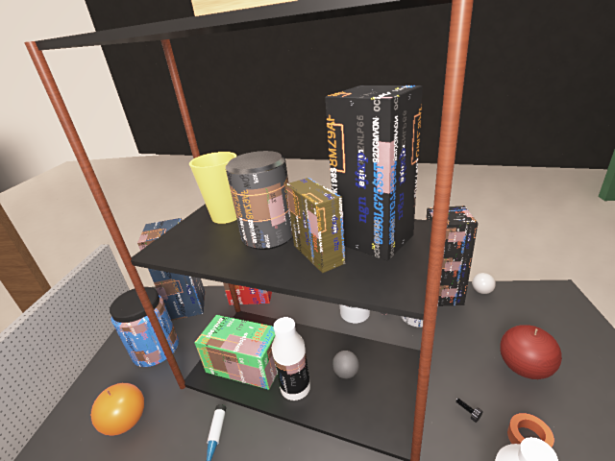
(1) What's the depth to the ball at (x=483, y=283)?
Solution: The camera is 68.5 cm from the ball at (x=483, y=283).
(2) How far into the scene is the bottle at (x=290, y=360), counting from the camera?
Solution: It's roughly 49.1 cm from the lens.
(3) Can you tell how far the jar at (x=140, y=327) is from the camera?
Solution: Approximately 58.3 cm.
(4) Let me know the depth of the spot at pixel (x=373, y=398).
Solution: Approximately 52.6 cm.
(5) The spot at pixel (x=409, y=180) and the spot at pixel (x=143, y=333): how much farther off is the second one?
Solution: About 20.5 cm.
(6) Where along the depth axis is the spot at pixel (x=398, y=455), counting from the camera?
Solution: Its depth is about 45.3 cm.
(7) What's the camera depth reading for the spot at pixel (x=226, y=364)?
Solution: Roughly 56.2 cm.
